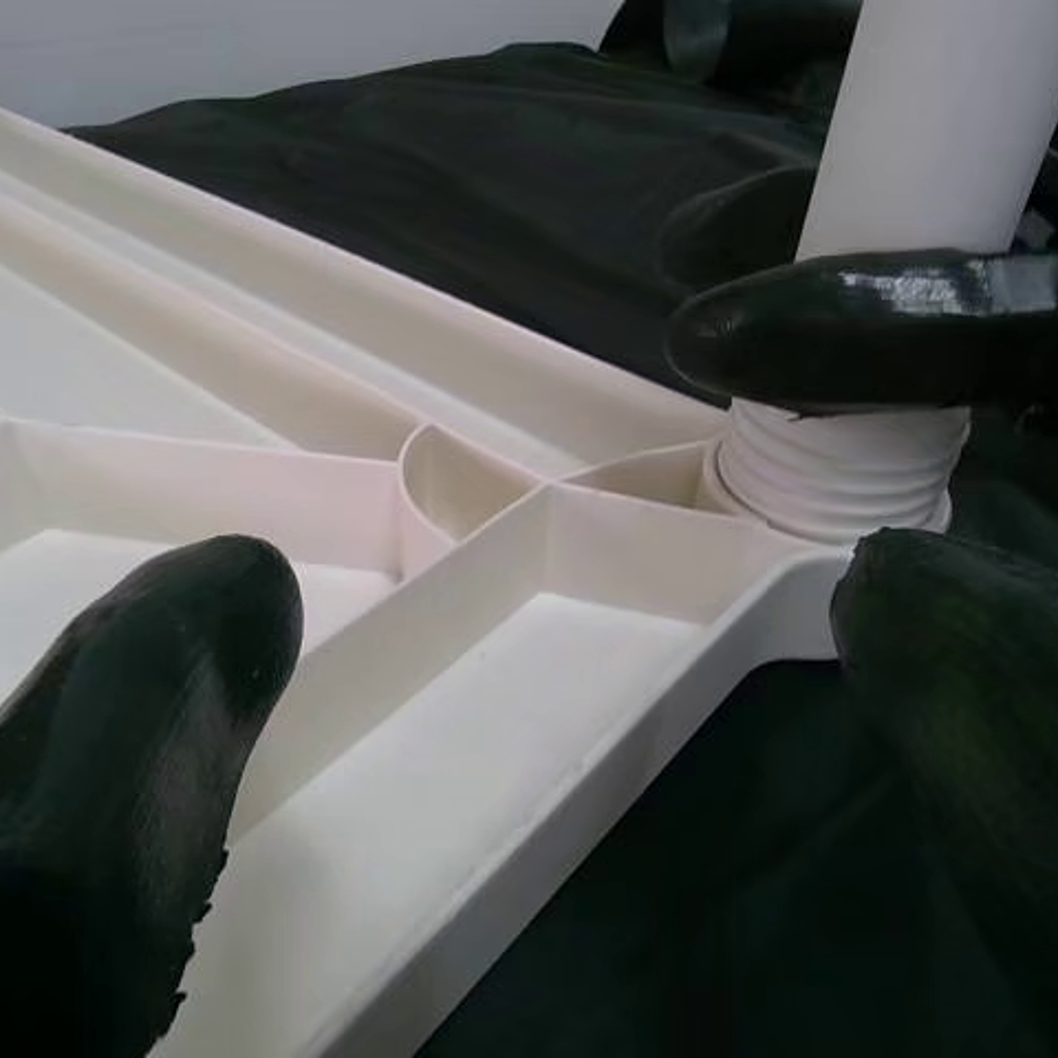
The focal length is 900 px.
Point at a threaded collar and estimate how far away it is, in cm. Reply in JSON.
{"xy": [825, 474], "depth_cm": 14.6}
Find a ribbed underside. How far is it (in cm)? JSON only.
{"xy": [45, 439], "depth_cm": 17.6}
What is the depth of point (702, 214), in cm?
19.3
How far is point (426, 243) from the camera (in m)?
0.364
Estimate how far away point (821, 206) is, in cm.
14.7
